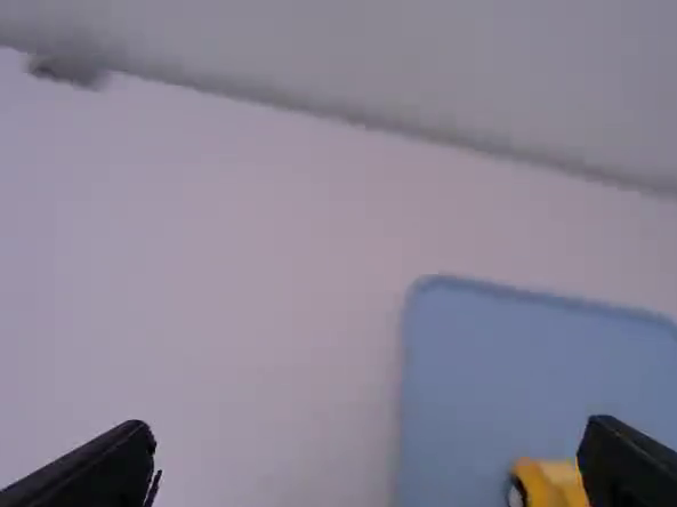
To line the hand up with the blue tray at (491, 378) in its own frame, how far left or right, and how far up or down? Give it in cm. Shift 9.6 centimetres to the right and 15.1 centimetres down.
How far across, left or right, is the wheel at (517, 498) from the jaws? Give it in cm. It's 9.9 centimetres to the right.
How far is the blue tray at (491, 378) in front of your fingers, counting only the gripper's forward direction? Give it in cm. I'd say 21.3 centimetres.
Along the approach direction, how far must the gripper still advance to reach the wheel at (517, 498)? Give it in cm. About 13.3 centimetres.
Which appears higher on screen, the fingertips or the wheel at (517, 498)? In the picture, the fingertips appear higher than the wheel at (517, 498).
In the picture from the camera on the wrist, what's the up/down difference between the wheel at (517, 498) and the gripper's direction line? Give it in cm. 18.7 centimetres down relative to the gripper axis.
